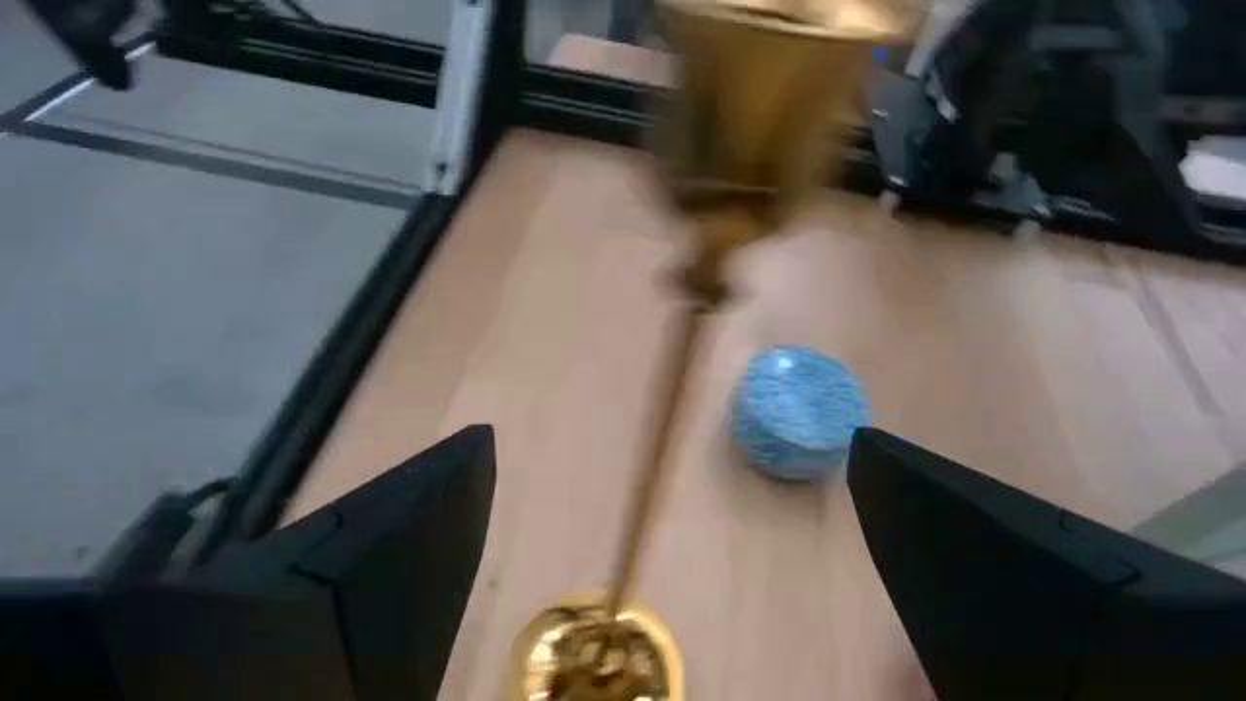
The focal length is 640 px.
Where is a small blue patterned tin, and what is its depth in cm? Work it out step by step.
Position in the image: (799, 405)
Opposite edges: (768, 474), (826, 357)
Size in pixels = sqrt((826 - 768)^2 + (474 - 357)^2) = 131 px
Actual size ≈ 6.4 cm
Depth = focal length * actual size / size in pixels = 640 * 6.4 / 131 = 31.3 cm
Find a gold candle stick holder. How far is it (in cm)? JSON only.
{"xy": [771, 55], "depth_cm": 6.5}
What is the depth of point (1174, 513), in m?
0.27
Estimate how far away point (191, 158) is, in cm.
177.5
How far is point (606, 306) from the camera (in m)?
0.38
